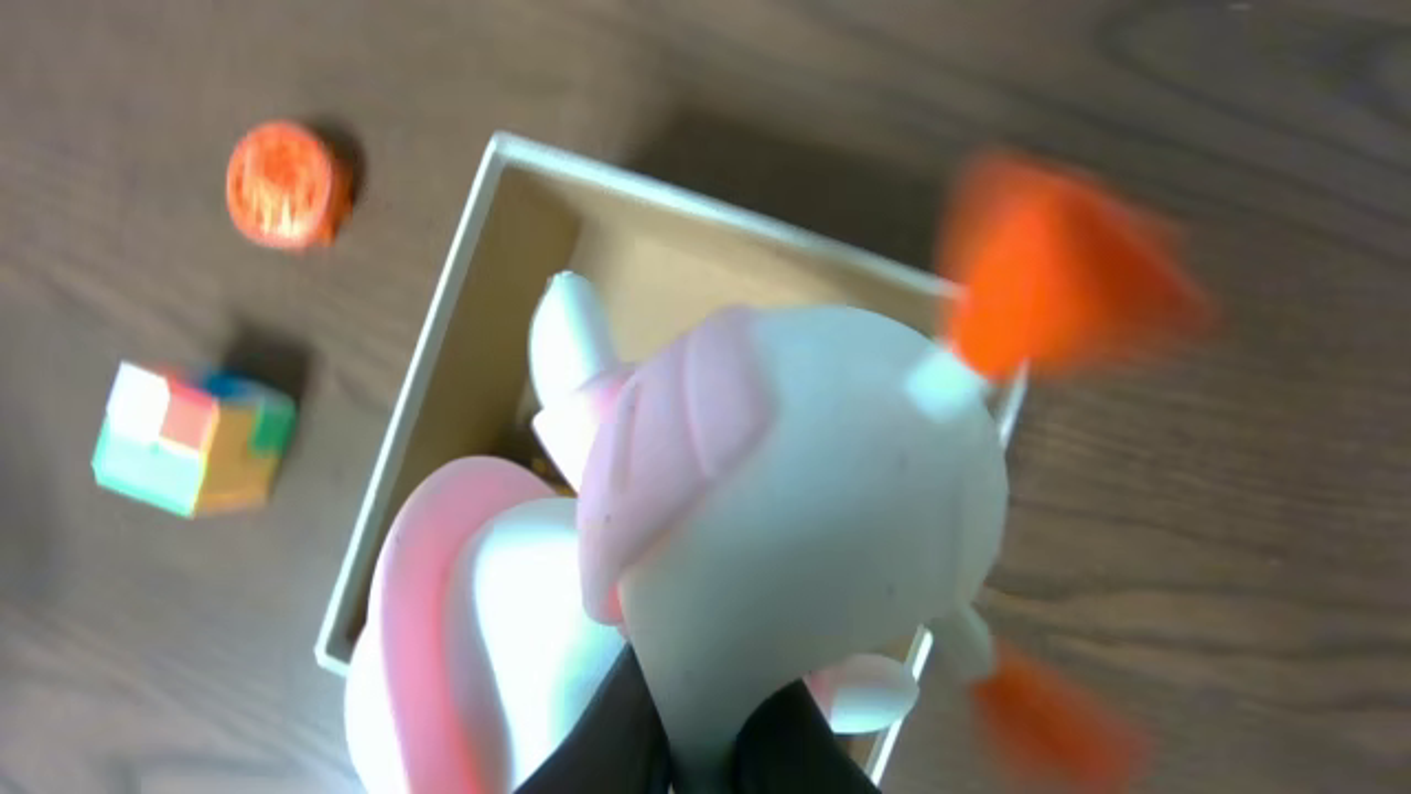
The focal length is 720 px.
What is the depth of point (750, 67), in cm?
32.7
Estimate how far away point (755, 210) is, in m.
0.326
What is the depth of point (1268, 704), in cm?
29.5
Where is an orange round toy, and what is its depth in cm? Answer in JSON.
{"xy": [287, 177], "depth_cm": 33.1}
